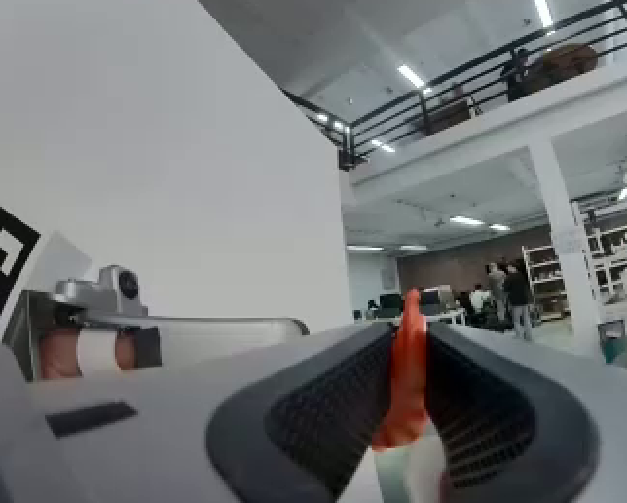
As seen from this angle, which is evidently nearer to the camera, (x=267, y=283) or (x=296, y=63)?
(x=267, y=283)

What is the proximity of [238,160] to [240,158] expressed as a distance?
0.042 feet

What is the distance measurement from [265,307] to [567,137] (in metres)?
2.79

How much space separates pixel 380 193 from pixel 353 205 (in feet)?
1.50

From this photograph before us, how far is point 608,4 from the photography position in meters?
1.26

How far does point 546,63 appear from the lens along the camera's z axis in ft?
6.66

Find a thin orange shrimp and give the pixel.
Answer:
(405, 375)

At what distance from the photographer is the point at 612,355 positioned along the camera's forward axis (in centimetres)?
145.4

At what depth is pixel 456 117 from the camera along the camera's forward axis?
117.34 inches

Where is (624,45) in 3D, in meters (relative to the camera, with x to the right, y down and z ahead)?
(2.840, -1.884, 1.291)

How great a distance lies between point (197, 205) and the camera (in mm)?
993

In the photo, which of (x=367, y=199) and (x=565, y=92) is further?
(x=367, y=199)

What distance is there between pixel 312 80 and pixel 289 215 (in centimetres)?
465.6

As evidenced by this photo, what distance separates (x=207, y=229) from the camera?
1.01 meters

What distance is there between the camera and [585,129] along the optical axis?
169.4cm

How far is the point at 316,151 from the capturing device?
1.48 m

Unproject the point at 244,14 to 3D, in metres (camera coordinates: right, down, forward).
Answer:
(-1.452, -3.822, 4.160)

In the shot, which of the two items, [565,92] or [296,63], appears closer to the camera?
[565,92]
